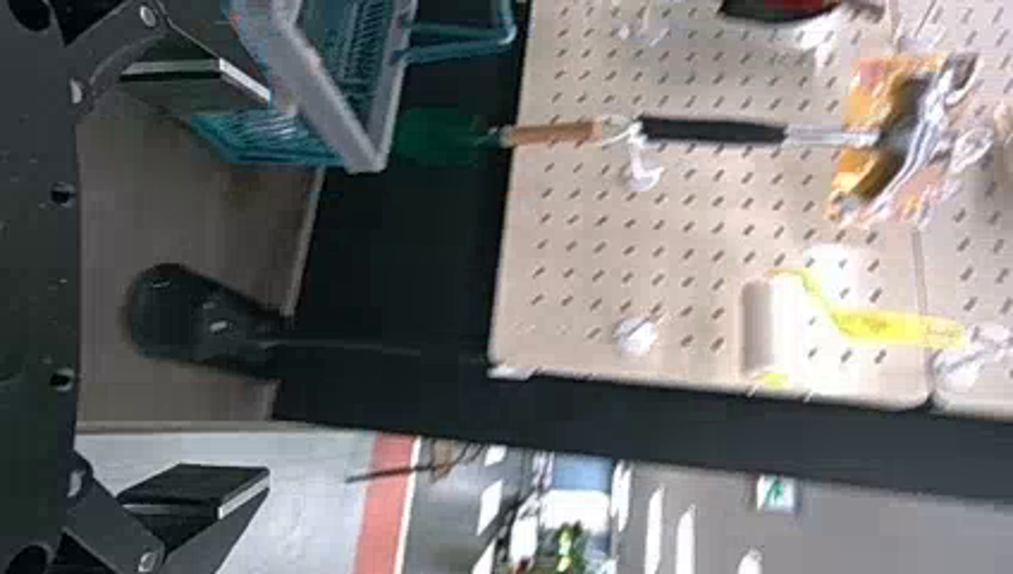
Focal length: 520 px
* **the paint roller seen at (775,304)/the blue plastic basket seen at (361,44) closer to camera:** The paint roller.
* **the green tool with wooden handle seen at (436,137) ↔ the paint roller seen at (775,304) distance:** 33.6 centimetres.
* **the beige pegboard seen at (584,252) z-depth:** 52.5 centimetres.
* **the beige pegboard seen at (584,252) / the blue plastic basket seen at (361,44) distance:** 31.3 centimetres.
